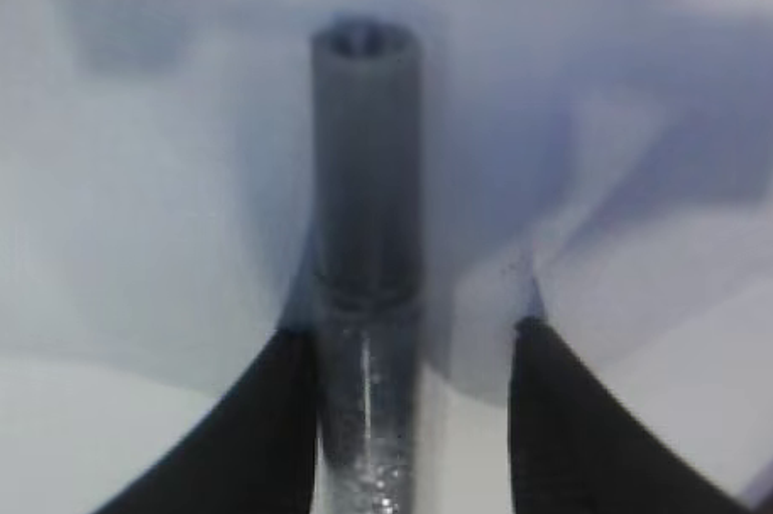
end effector tip to the dark cap seen at (x=364, y=153) distance (cm): 4.0
